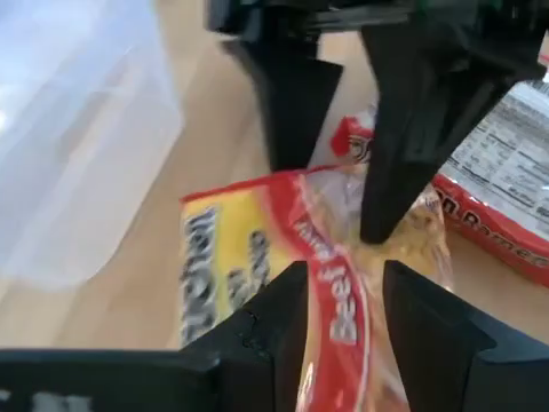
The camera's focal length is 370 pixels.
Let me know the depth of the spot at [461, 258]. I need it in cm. About 17 cm from the camera.
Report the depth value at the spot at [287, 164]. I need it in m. The depth is 0.18 m.
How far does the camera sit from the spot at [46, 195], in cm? Roughly 21 cm from the viewpoint.
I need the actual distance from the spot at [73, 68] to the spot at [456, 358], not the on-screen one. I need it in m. Approximately 0.28 m.
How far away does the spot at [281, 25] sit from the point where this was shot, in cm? 17 cm, roughly.
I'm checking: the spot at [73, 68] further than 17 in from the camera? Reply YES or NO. NO.
